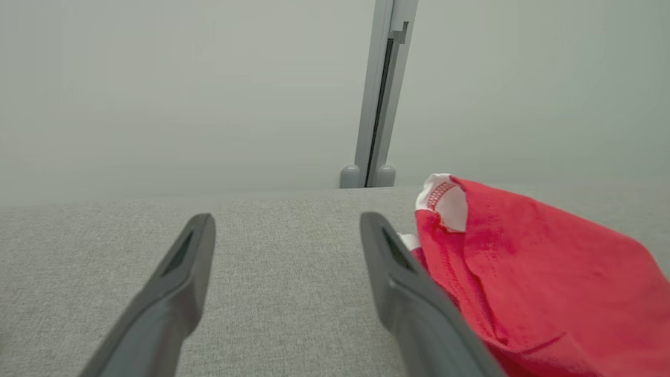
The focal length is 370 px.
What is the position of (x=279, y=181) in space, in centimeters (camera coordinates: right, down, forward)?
(-11.1, -1.4, 73.0)

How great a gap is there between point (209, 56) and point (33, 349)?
0.51 m

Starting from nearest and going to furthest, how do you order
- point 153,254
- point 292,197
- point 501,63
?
1. point 153,254
2. point 292,197
3. point 501,63

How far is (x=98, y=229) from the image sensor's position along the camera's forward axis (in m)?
0.30

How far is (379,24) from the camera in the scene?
624 mm

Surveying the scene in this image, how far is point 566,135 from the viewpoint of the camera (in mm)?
807

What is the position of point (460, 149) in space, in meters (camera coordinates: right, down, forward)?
(0.253, -0.079, 0.775)

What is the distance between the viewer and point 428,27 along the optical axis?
639 millimetres

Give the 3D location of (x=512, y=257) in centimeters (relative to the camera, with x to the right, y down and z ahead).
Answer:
(9.9, 3.9, 21.4)

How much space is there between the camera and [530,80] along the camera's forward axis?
725mm

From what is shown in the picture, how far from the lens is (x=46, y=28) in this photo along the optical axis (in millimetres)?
514

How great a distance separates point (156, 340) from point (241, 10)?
0.60 meters

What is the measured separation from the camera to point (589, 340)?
0.17m

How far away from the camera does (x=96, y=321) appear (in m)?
0.21

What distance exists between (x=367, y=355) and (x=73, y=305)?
192mm

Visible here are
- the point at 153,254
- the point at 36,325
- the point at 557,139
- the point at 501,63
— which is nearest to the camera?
the point at 36,325

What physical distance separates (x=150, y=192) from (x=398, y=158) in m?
0.50

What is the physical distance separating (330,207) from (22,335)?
0.26 m

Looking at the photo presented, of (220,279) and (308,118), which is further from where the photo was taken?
(308,118)

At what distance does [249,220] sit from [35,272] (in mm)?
171

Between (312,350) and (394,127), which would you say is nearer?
(312,350)

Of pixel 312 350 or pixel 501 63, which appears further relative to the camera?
pixel 501 63

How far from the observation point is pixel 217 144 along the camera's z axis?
2.184 feet
